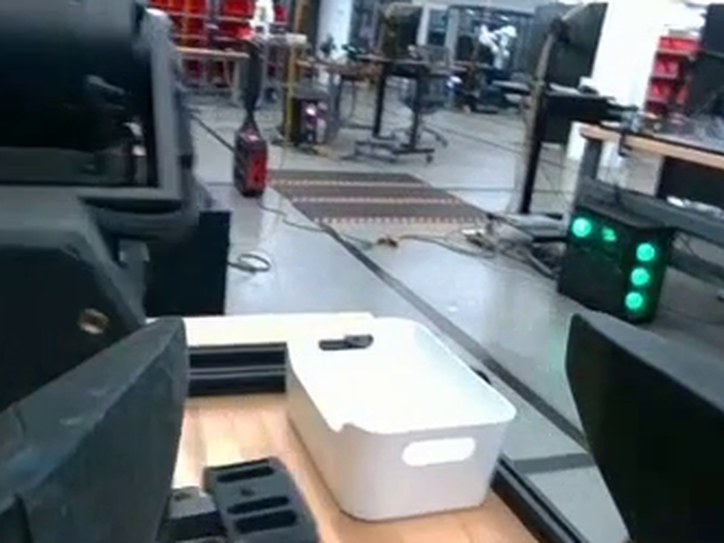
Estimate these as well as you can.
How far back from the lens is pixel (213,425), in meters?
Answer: I'd estimate 0.64 meters.
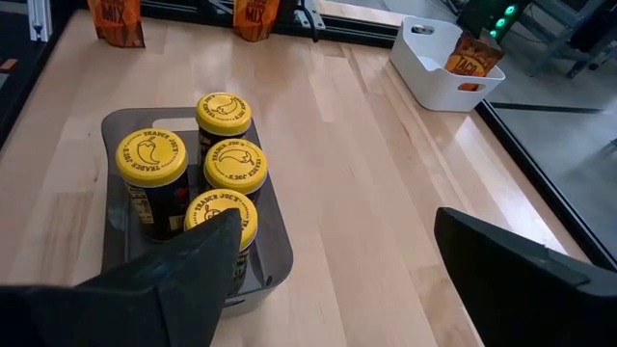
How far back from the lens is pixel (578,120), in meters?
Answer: I'd estimate 2.84 meters.
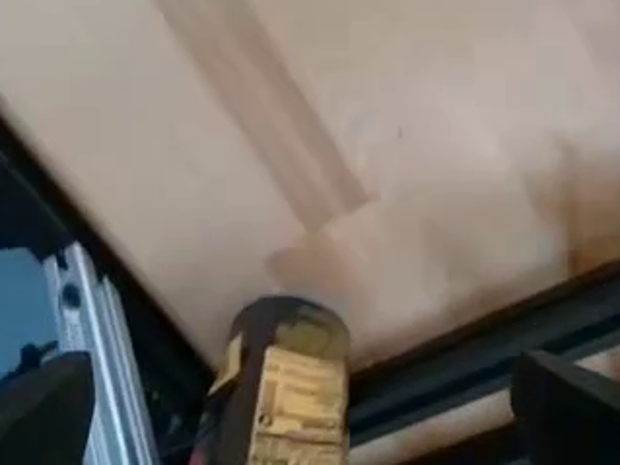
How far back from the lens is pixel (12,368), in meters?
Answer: I'd estimate 0.27 meters.
